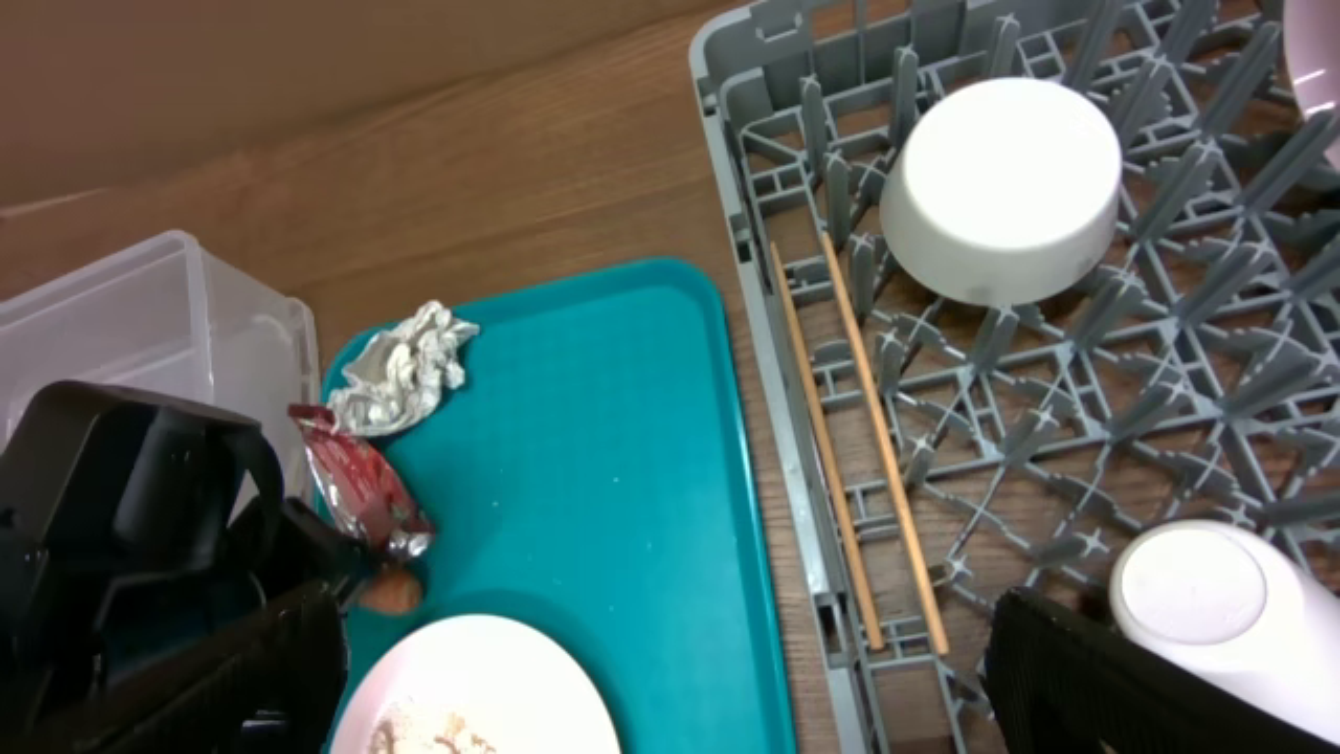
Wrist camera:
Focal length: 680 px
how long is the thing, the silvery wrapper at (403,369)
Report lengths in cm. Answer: Approximately 10.6 centimeters.
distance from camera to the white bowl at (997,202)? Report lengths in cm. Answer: That's 32.5 centimeters.
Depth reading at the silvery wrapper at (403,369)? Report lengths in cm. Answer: That's 46.2 centimeters.
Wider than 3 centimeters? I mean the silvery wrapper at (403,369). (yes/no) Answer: yes
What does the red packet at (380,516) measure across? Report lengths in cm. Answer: Roughly 4.8 centimeters.
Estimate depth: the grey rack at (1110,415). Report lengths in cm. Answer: The grey rack at (1110,415) sits about 35.1 centimeters away.
